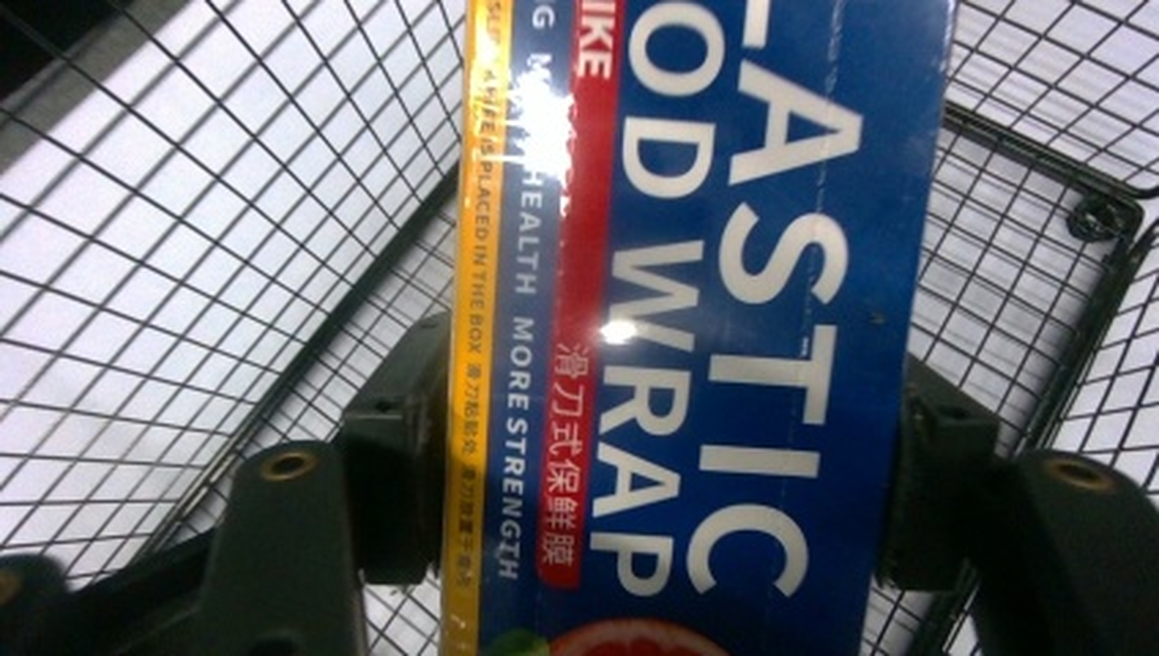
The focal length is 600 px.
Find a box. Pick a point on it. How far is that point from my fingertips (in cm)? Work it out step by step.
Where the fingertips would meet: pixel (625, 362), depth ≈ 11.2 cm
Box: pixel (698, 140), depth ≈ 5.9 cm
Ahead = object depth - fingertip depth = 5.9 - 11.2 = -5.3 cm
Right of the fingertips ≈ 0.3 cm
Down from the fingertips ≈ -2.5 cm
Straight-line distance = √(ahead² + right² + down²) = √((-5.3)² + 0.3² + (-2.5)²) = 5.9 cm
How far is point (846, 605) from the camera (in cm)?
6.4
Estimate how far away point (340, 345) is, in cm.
20.2
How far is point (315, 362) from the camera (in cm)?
20.0
